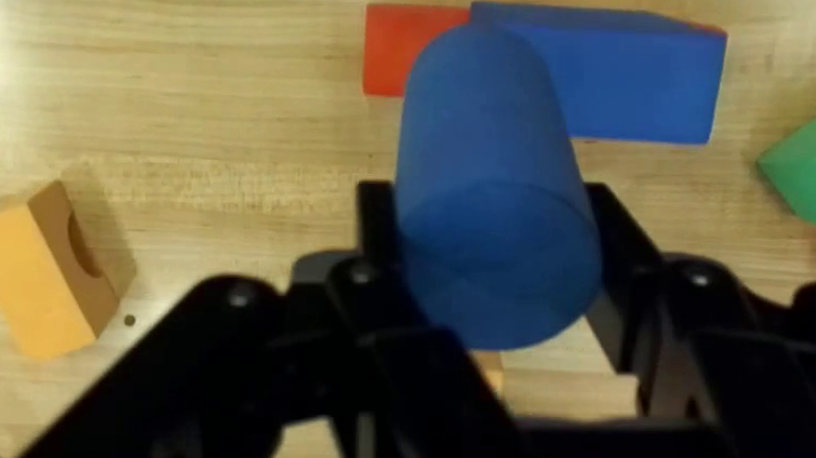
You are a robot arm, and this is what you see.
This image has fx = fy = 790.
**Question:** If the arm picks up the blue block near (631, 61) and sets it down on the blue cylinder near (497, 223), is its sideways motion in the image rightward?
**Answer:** no

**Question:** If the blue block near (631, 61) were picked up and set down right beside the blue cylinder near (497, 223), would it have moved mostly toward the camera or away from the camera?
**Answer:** toward the camera

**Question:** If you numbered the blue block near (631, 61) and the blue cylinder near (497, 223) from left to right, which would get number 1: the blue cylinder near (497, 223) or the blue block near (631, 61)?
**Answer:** the blue cylinder

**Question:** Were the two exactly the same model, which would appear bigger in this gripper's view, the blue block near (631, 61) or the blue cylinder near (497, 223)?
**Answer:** the blue cylinder

